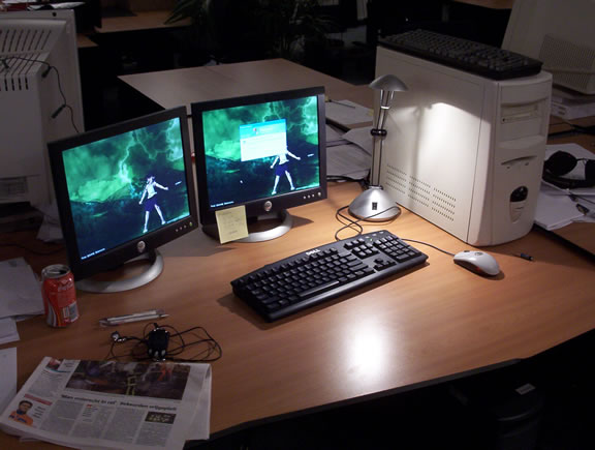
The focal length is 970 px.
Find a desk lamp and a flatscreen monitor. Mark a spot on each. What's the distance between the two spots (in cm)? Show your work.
Desk lamp: at (375, 191), depth ~ 228.3 cm
Flatscreen monitor: at (123, 196), depth ~ 194.6 cm
Offset in the image plane ~ 53.1 cm
Depth offset = 228.3 - 194.6 = 33.7 cm
Total distance = sqrt(offset in the image plane**2 + depth offset**2) = sqrt(53.1**2 + 33.7**2) = 62.9 cm
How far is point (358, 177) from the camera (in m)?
2.493
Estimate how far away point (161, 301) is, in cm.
194.6
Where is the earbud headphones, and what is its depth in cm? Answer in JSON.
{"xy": [166, 345], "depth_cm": 179.4}
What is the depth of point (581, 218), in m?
2.243
